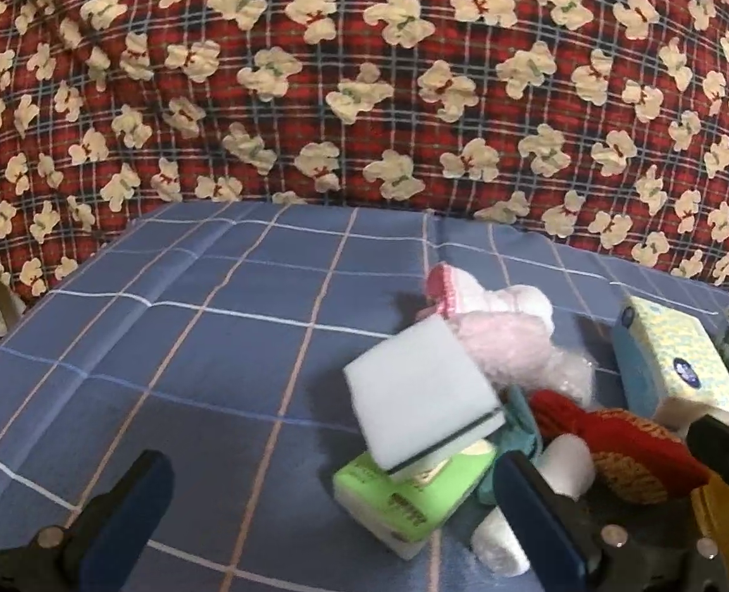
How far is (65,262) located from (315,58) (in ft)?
1.85

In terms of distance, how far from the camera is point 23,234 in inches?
20.17

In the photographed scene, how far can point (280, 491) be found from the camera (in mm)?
167

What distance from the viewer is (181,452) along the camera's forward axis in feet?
0.58

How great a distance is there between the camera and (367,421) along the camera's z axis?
0.15m

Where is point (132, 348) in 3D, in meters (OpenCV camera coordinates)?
(-0.167, 0.034, 0.241)

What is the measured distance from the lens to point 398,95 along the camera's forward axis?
41.3 centimetres

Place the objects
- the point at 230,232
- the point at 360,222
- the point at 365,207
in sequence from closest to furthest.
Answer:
the point at 230,232, the point at 360,222, the point at 365,207

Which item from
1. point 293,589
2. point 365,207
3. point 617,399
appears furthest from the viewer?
point 365,207

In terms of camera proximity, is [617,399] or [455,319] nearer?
[455,319]

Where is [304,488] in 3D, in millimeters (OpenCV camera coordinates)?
(-29, 94, 171)

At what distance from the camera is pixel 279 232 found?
43.1 centimetres

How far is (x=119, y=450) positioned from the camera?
0.17 meters

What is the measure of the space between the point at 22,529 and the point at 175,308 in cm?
20.7

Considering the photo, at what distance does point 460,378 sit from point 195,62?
18.56 inches

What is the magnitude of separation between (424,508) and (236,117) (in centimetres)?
47.0

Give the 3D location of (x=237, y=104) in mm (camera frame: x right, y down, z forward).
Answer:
(-151, -244, 423)

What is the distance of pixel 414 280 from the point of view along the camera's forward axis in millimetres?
355

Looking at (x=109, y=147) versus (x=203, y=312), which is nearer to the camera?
(x=203, y=312)

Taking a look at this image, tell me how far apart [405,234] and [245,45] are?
0.996 ft

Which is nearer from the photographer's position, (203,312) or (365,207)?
(203,312)

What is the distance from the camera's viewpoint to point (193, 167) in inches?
19.70

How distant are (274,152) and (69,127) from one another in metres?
0.37
